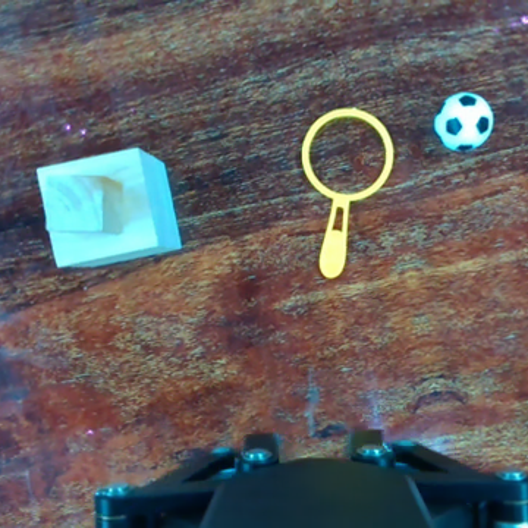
object width the ball = 1.3 in.
depth of the pale wooden block = 13.8 in.
